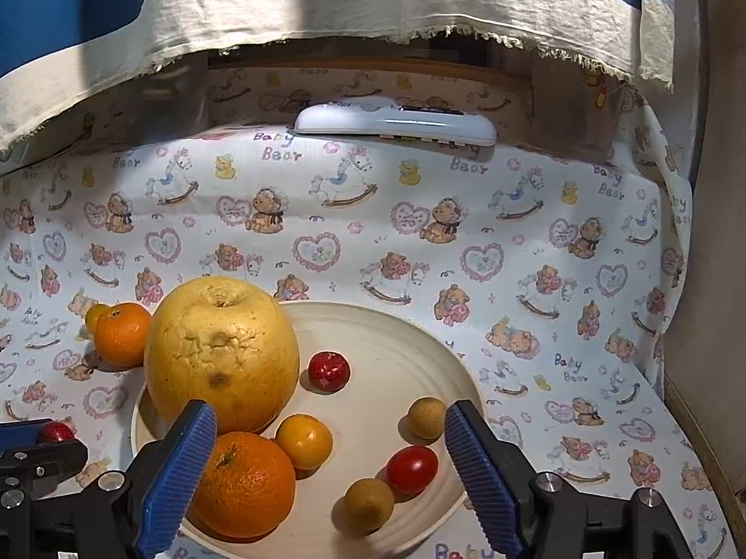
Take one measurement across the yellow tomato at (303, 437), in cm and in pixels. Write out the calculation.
Physical size ≈ 2.8 cm
Edges: (288, 417), (323, 463)
Size in the image = √((323 - 288)² + (463 - 417)²) = 58 px
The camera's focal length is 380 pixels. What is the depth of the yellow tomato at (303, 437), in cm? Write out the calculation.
Distance = focal length × physical size / size in the image = 380 × 2.8 / 58 = 18.3 cm
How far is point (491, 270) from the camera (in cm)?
28.6
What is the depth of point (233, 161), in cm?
25.4
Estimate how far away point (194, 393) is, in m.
0.163
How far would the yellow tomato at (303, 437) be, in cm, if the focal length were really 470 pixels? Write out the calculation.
Distance = focal length × physical size / size in the image = 470 × 2.8 / 58 = 22.7 cm
